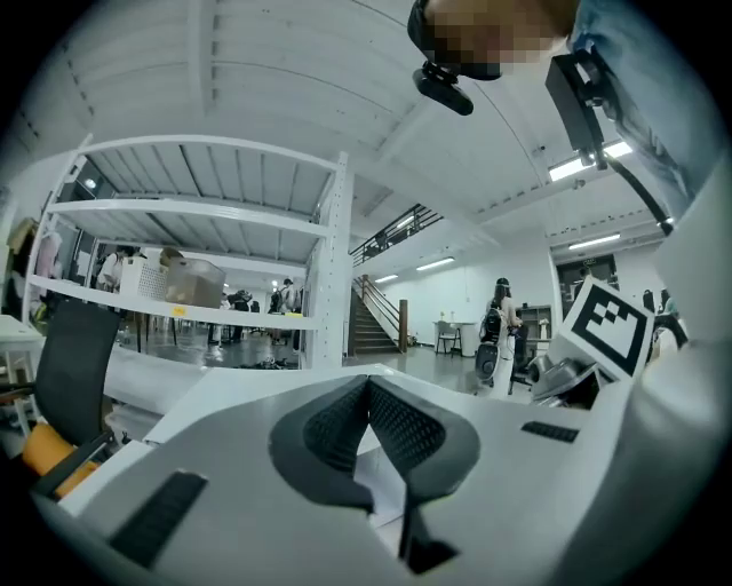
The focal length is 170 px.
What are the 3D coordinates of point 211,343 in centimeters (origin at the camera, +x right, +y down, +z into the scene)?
(-306.0, 100.4, 266.1)

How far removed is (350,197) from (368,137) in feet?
2.809

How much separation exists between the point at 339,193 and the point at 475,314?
391.6 cm

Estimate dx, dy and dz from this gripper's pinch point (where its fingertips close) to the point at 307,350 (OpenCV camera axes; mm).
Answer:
(-407, 338, 996)

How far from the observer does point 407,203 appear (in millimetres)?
4092

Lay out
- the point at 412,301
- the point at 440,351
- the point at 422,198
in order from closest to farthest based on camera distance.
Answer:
the point at 422,198 → the point at 440,351 → the point at 412,301

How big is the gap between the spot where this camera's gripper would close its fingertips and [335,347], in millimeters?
1092

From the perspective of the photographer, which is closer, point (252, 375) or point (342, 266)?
point (252, 375)

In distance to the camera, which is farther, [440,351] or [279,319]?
[440,351]

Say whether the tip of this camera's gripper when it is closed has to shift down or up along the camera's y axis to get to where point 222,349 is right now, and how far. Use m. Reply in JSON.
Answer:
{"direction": "down", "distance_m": 0.953}

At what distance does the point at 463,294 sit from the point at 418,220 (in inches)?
85.39

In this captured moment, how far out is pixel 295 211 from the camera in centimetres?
125.2

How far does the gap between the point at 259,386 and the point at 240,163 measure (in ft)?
3.745

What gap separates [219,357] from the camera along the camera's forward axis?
2.047m

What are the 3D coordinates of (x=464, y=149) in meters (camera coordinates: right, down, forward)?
(1.106, -1.611, 1.433)

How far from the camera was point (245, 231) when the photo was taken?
2.482 ft

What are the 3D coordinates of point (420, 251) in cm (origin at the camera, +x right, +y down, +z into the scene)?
(139.1, -107.6, 422.2)

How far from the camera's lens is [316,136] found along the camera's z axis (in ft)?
4.436

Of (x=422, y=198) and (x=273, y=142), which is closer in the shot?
(x=273, y=142)

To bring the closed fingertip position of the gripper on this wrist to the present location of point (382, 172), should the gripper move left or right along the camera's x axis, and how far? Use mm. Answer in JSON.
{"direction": "right", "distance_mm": 176}

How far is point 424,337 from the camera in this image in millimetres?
4586

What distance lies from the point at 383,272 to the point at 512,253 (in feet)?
11.328

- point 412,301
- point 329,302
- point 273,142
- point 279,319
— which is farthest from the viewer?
point 412,301

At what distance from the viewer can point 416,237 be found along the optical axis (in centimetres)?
353.9

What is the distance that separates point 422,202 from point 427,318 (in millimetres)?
3308

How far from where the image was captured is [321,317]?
0.702 metres

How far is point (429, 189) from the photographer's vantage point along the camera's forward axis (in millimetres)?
2006
